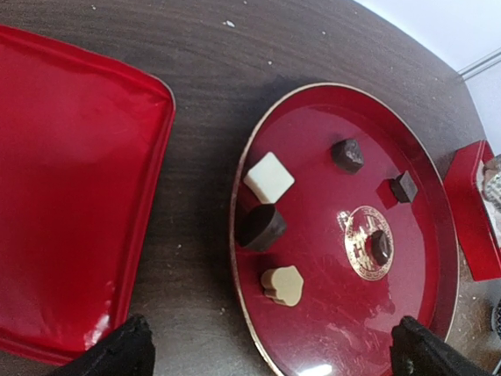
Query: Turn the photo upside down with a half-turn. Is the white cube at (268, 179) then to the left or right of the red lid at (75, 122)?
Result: Left.
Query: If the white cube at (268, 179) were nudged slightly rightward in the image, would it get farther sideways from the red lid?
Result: Yes.
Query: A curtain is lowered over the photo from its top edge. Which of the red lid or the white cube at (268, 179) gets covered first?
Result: The red lid.
